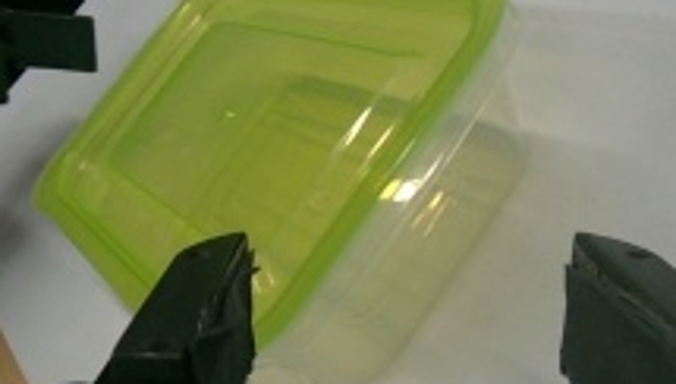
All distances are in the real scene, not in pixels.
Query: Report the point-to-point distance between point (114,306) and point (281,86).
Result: 122 mm
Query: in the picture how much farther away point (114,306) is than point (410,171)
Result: 124 mm
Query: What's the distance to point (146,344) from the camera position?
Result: 73 mm
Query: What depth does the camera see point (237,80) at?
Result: 219 mm
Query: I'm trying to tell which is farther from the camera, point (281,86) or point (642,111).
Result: point (281,86)
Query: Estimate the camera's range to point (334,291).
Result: 144 mm
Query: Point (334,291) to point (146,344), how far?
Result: 74 mm
